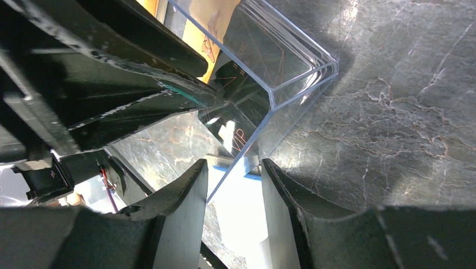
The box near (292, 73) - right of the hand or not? yes
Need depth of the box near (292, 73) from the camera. roughly 12.7 cm
